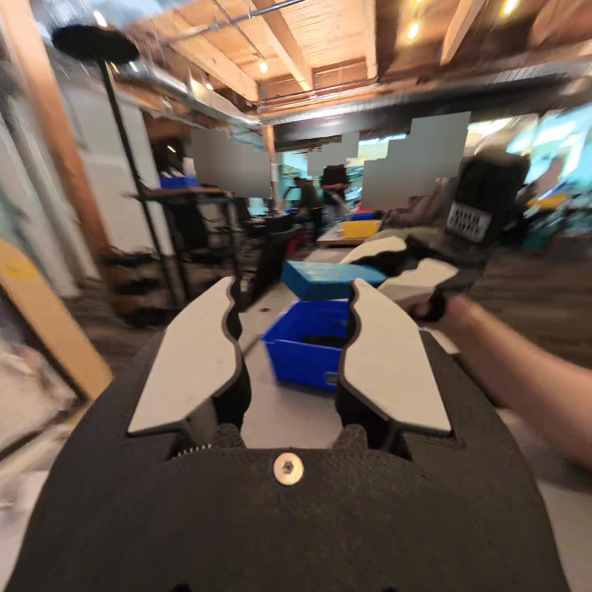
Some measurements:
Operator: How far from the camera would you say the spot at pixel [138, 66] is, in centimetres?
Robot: roughly 319.1 cm
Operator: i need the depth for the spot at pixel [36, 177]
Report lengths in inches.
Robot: roughly 132.3 in
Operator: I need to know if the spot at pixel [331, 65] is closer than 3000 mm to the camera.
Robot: no
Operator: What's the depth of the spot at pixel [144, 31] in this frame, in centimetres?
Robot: roughly 299.3 cm
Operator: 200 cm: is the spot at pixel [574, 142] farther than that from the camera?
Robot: yes
